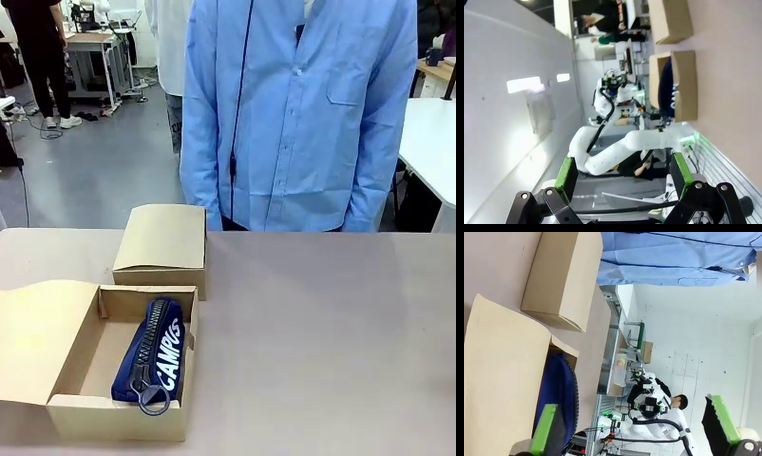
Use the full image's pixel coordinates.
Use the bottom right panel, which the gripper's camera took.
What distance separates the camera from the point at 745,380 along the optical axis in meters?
3.460

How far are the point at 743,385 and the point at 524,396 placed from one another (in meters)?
3.778

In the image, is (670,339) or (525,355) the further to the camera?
(670,339)

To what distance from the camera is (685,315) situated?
3.685 meters

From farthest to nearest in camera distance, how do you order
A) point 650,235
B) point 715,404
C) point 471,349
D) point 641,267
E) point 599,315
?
point 599,315, point 641,267, point 650,235, point 471,349, point 715,404

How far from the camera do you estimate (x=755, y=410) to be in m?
3.153

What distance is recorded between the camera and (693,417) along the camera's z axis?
11.229 ft

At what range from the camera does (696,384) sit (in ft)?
11.517

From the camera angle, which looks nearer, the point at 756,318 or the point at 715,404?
the point at 715,404

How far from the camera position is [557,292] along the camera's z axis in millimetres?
456

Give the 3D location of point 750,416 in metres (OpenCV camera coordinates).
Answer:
(2.022, 1.077, 3.243)

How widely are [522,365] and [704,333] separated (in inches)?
141.53

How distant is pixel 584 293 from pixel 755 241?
0.602 m

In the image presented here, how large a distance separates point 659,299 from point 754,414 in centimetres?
221.1

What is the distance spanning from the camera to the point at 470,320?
244 mm

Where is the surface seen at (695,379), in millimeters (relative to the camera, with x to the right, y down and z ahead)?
(1211, 521, 3525)

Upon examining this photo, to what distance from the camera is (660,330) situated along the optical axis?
12.099 feet
